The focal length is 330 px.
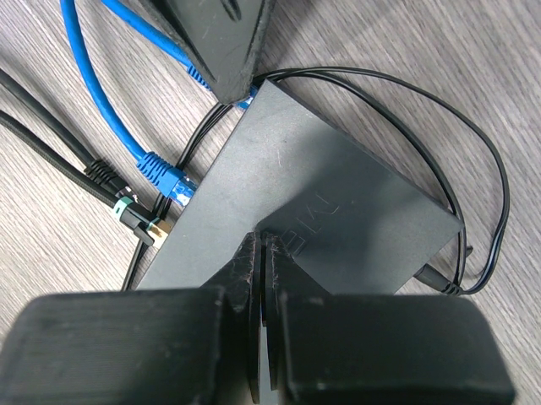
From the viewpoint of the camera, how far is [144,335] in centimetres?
3.2

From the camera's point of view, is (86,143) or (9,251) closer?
(86,143)

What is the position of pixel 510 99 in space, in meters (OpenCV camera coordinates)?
(0.099, -0.043, 0.136)

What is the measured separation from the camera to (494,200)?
14.8 centimetres

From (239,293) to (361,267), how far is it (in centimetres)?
8.0

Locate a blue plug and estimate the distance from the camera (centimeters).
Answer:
[243, 102], 15.0 centimeters

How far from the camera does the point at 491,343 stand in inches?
1.24

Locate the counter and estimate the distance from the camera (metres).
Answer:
(407, 42), 0.139 metres

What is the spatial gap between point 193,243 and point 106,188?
6.5cm

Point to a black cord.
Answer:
(439, 278)

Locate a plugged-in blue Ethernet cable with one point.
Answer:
(161, 169)

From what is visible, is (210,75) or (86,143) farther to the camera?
(86,143)

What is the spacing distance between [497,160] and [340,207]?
7.3 centimetres

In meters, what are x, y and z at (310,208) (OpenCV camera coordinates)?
(0.017, 0.003, 0.142)

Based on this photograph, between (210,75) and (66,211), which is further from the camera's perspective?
(66,211)

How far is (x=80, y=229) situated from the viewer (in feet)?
0.674

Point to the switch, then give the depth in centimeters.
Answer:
[337, 194], 13.8 centimeters

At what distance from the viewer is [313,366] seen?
30 mm

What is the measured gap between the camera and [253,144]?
0.139m

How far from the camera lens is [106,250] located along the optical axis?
0.205 meters

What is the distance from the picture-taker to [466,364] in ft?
0.098
